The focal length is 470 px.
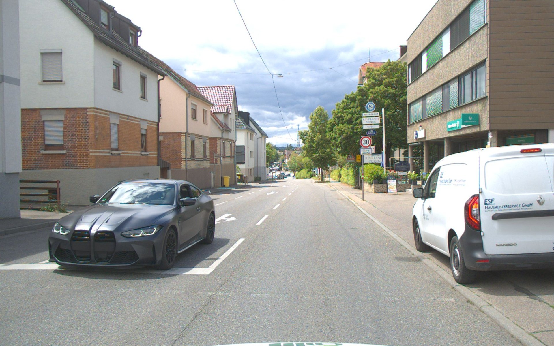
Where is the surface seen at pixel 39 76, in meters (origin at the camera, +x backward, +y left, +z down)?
(-21.40, 11.09, -4.09)

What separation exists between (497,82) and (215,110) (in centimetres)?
3566

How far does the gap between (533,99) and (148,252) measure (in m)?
18.8

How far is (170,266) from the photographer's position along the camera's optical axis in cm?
756

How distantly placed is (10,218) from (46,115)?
292 inches

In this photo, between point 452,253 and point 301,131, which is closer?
point 452,253

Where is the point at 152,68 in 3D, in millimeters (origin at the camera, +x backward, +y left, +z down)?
(-27368, 7557, -5685)

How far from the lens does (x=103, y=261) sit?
6.92 m

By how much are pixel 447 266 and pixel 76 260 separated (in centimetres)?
585

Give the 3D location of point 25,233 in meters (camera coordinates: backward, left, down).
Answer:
(-12.77, 7.02, 1.66)

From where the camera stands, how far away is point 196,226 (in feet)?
30.0

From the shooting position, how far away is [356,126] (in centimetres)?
3960

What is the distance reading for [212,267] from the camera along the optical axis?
787cm

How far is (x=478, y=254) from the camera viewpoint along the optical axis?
5972 mm

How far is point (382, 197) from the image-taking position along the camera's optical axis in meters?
26.3

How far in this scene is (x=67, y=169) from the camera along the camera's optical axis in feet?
70.4

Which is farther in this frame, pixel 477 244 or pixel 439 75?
pixel 439 75

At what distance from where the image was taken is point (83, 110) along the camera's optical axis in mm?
21306

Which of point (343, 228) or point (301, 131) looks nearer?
point (343, 228)

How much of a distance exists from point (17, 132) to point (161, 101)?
21222 mm

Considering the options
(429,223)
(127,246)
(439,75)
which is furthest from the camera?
(439,75)

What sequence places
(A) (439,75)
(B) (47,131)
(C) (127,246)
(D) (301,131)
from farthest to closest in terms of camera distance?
(D) (301,131), (A) (439,75), (B) (47,131), (C) (127,246)

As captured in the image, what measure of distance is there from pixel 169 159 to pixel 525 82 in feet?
83.6
